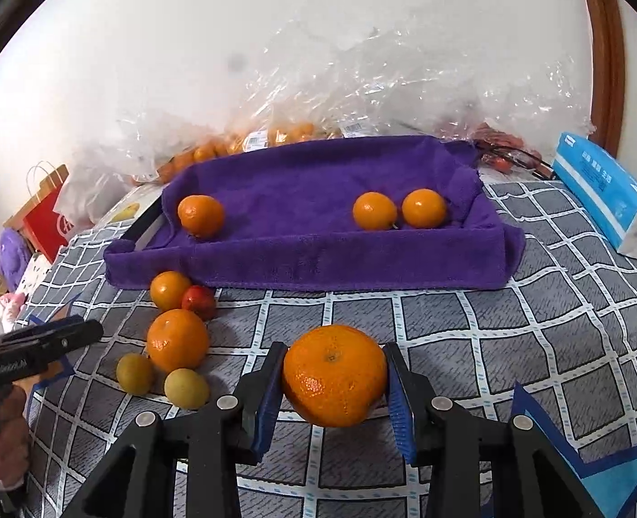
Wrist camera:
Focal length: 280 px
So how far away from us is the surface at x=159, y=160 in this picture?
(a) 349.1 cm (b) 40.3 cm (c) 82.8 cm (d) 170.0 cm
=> b
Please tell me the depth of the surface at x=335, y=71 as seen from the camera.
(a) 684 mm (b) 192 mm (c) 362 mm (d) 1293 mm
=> c
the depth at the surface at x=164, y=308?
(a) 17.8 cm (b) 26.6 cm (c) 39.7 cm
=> a
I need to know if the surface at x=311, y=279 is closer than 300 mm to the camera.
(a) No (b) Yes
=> b
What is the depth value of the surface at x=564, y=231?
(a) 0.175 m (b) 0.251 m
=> a
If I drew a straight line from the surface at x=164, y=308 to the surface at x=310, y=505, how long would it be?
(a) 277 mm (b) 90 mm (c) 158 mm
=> c
